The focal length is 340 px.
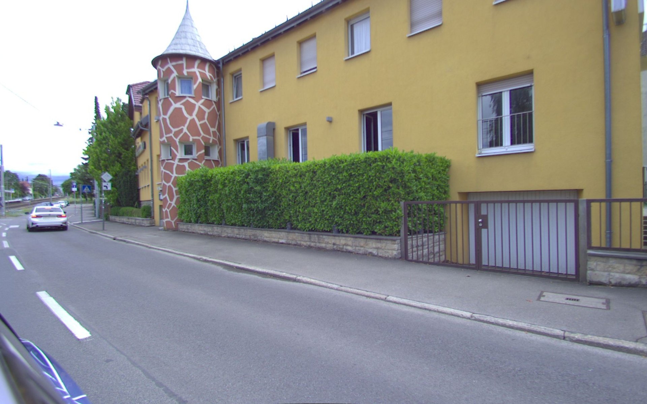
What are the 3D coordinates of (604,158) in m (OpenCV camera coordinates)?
(6.24, -0.90, 7.35)

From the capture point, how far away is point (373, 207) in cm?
837

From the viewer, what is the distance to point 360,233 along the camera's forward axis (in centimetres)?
887

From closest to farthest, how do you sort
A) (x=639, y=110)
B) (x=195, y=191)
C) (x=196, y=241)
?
1. (x=639, y=110)
2. (x=196, y=241)
3. (x=195, y=191)

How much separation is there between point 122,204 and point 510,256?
25.6 meters

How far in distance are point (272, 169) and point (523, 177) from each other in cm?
703

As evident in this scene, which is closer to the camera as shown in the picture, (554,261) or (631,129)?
(631,129)

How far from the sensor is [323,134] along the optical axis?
12.7m

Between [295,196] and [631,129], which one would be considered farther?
[295,196]

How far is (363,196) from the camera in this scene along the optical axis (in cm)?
838

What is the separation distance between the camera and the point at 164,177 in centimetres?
1626

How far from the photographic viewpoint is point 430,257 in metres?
7.50

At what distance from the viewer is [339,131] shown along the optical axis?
12.2 metres

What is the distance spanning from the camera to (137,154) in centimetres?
2641

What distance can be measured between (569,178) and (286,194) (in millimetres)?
7284

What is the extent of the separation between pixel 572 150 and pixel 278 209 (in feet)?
25.7

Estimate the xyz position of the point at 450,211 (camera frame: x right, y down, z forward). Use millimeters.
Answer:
(3771, 294, 9618)

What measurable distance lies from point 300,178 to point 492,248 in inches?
227

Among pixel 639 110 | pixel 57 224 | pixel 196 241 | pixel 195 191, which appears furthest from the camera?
pixel 57 224

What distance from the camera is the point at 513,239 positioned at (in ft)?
29.6

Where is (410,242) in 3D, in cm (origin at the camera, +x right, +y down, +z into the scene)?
(222, 97, 806)

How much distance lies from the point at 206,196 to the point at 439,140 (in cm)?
913

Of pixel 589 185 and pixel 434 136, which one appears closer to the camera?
pixel 589 185
